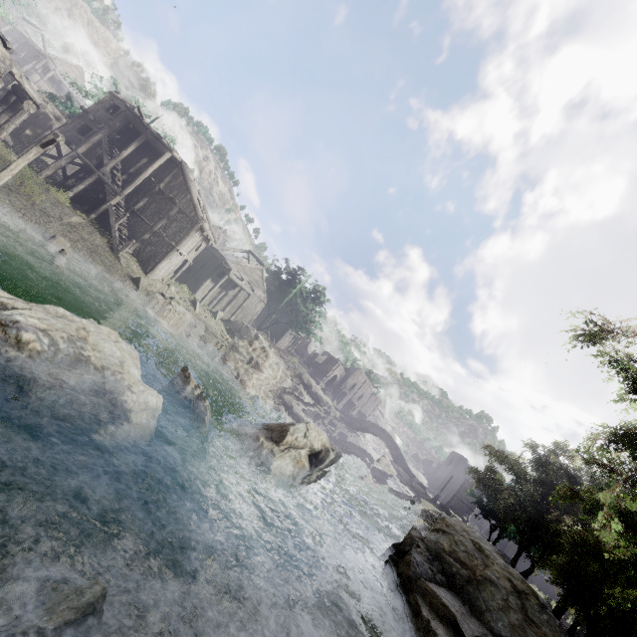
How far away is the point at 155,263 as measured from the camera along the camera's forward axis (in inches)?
1067

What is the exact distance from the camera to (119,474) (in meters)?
8.68

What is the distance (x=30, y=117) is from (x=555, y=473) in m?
59.0

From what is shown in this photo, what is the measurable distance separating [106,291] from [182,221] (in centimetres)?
1033

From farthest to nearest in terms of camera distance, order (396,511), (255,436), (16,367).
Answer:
(396,511), (255,436), (16,367)

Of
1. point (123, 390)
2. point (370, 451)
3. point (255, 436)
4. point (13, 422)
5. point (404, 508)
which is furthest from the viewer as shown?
point (370, 451)

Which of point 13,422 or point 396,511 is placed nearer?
point 13,422

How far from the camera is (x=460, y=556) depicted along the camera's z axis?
1533 centimetres

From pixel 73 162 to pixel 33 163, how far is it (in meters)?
3.46

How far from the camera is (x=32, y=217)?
1909cm

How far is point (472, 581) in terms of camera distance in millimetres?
14133

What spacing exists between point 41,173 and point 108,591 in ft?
98.2

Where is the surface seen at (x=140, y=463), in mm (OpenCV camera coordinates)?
(-5535, 4511, 9922)

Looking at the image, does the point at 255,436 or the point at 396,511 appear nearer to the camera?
the point at 255,436

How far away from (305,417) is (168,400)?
28.2 m

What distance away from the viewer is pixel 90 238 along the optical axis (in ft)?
75.8

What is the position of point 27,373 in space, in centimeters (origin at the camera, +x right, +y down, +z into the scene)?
(-753, 143, 823)

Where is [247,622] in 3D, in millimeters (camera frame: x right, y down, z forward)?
(-1547, 6612, 6926)

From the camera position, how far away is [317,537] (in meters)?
13.9

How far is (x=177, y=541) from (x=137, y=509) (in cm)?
131

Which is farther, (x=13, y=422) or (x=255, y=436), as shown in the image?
(x=255, y=436)

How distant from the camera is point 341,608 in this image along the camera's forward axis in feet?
32.6

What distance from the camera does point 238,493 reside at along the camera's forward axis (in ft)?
43.1
